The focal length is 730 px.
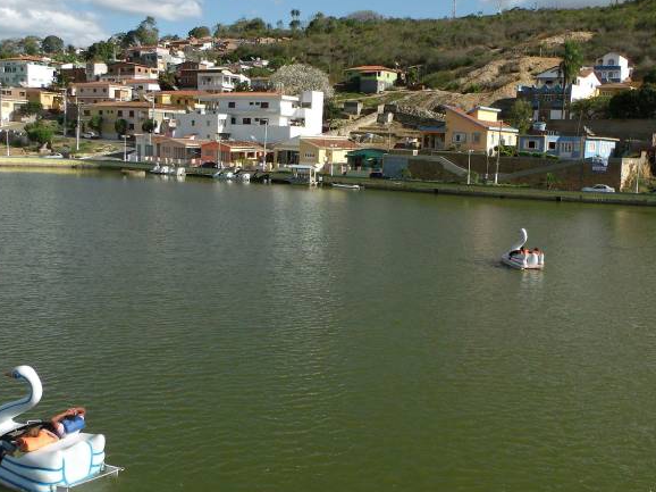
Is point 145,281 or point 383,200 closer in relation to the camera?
point 145,281

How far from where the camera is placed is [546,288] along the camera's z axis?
77.6 feet

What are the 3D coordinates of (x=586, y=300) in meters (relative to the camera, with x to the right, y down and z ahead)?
(7.89, 1.66, 21.90)

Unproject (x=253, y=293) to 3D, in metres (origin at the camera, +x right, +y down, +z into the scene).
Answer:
(-2.13, 1.38, 21.01)

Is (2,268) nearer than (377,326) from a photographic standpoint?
No

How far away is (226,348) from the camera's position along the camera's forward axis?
1579 cm

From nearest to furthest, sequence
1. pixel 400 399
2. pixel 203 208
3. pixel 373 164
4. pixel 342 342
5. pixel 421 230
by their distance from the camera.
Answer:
pixel 400 399 < pixel 342 342 < pixel 421 230 < pixel 203 208 < pixel 373 164

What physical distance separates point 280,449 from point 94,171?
216ft

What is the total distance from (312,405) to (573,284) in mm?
14437

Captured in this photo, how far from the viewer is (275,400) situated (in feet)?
42.4

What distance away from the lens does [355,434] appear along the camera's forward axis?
38.2ft

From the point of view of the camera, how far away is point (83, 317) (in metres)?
17.8

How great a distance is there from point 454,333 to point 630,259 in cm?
1492

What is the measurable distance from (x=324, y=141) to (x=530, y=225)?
110ft

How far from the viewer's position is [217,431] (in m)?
11.6

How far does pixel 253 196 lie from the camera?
52.9m

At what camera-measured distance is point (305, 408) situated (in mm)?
12636

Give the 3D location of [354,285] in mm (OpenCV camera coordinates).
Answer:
(838, 1243, 22661)

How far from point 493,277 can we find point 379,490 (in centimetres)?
1613

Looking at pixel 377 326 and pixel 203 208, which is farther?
pixel 203 208

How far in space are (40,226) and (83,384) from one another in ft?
68.7

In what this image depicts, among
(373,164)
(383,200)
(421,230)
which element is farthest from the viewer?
(373,164)

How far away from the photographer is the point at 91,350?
15.3 metres
